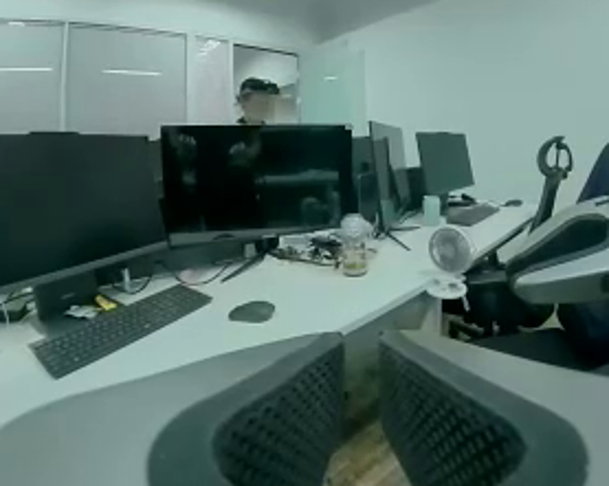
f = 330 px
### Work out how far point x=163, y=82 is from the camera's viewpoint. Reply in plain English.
9.9 feet, roughly.

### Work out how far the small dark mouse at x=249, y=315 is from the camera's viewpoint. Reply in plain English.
2.6 feet, roughly.

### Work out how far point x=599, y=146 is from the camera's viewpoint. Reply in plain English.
6.2 feet, roughly.

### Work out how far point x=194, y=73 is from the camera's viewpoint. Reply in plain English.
10.4 feet, roughly.

